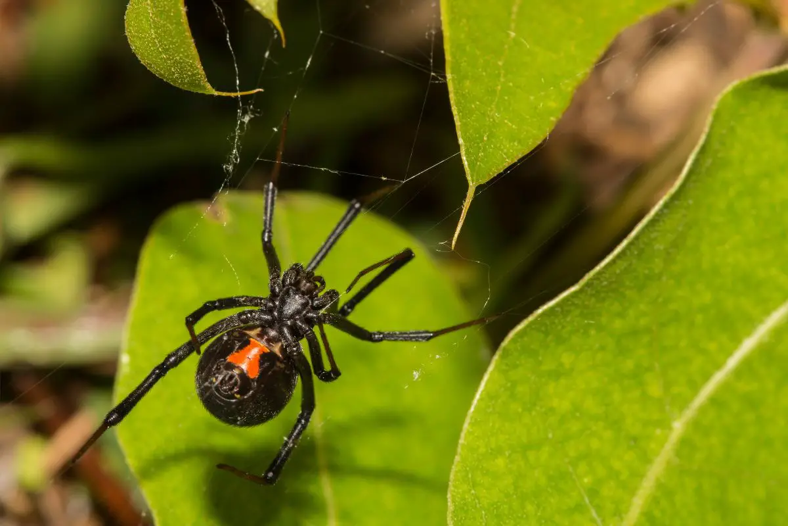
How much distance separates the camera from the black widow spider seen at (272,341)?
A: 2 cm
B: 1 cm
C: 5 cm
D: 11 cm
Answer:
D
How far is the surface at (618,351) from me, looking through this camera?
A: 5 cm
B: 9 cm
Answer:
B
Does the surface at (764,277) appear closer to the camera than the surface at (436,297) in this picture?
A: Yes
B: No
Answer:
A
